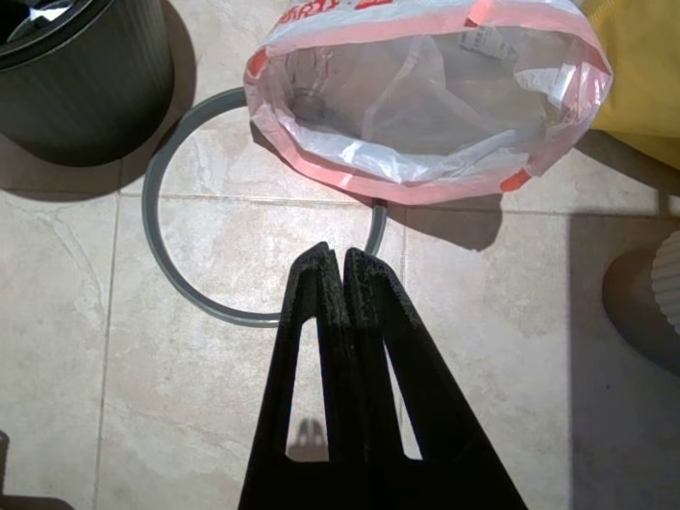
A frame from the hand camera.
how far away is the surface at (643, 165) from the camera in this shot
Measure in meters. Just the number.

0.707

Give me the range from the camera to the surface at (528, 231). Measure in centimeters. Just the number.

68.3

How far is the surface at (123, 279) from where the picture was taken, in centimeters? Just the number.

64.0

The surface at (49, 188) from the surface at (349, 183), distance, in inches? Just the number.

12.7

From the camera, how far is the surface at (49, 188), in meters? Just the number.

0.653

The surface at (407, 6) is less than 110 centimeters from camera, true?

yes

